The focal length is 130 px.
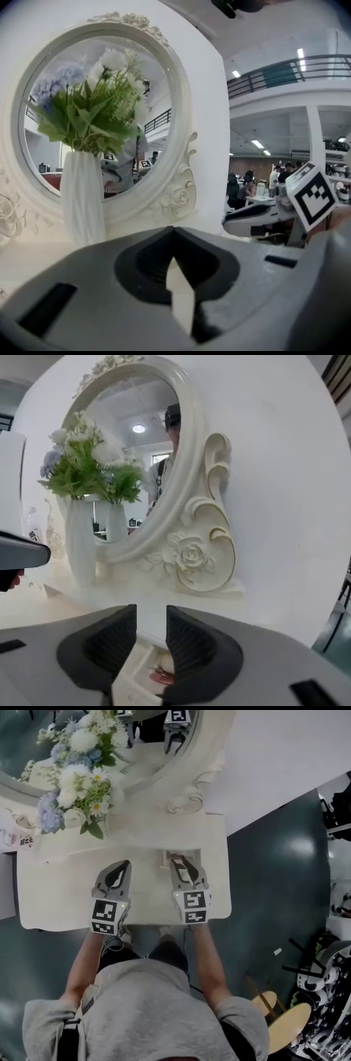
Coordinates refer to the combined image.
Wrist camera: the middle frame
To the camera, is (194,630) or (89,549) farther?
(89,549)

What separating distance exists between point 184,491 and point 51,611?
47.7 cm

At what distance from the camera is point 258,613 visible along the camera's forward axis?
0.807 feet

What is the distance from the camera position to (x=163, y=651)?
0.166 metres

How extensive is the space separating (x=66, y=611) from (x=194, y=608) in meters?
0.358

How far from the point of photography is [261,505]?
0.771ft

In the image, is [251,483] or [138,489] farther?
[138,489]

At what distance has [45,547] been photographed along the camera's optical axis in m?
0.111

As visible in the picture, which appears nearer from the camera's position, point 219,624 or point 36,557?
point 219,624

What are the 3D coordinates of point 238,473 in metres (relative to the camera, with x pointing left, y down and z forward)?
(-0.122, -0.109, 0.236)

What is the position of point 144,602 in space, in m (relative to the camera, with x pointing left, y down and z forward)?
(0.059, 0.147, 0.238)

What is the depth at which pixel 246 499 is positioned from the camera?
0.239 metres

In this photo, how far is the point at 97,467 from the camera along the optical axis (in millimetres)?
224

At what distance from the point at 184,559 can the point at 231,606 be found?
0.459 ft

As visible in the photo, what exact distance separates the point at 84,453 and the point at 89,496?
4.04 inches

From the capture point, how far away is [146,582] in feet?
0.963

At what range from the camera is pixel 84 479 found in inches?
8.57

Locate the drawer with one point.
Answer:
(128, 691)
